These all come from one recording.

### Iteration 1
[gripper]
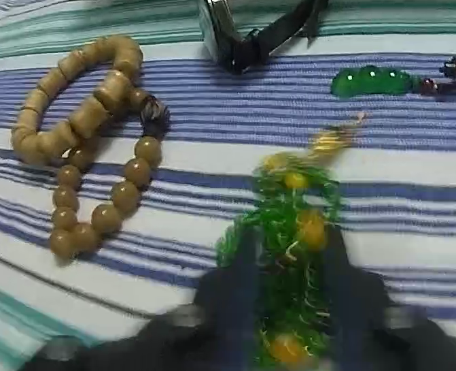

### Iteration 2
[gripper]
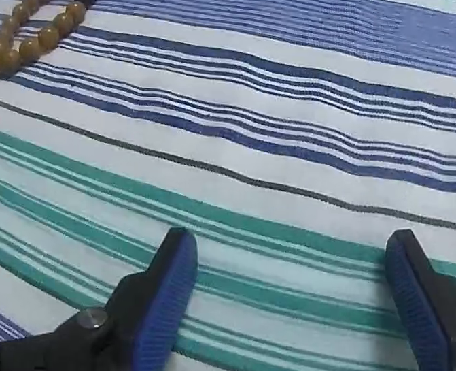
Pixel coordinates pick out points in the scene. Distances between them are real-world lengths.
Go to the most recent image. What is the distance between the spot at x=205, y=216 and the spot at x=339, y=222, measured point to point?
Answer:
42 mm.
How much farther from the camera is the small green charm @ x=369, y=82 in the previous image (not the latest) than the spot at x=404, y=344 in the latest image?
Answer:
52 mm.
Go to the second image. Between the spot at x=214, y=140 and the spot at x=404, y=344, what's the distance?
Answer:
94 mm.
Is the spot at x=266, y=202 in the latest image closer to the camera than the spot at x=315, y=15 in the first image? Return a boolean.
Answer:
True
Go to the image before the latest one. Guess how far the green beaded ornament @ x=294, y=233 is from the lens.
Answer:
121 mm.
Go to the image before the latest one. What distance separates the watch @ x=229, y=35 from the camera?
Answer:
168 mm.
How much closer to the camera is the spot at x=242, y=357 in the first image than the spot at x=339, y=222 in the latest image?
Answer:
47 mm.
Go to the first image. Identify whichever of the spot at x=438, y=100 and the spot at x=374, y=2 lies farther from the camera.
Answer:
The spot at x=374, y=2.
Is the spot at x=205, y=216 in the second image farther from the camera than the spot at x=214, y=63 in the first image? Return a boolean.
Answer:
False
